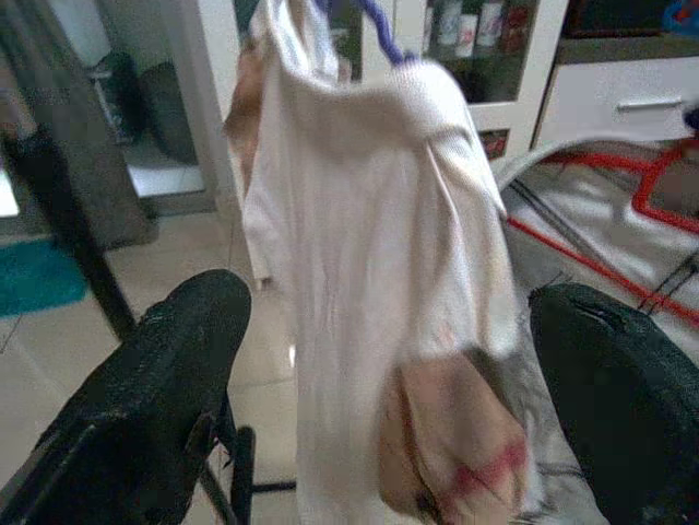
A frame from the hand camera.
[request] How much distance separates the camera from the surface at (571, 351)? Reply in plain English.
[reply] Roughly 8.5 centimetres.
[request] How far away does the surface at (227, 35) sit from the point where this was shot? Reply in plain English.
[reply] Looks like 82.0 centimetres.
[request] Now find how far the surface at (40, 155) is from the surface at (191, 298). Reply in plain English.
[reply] My estimate is 30.6 centimetres.
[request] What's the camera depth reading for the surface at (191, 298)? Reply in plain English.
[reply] Estimated at 7.9 centimetres.
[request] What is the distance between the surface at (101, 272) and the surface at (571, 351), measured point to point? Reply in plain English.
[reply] Just about 40.1 centimetres.
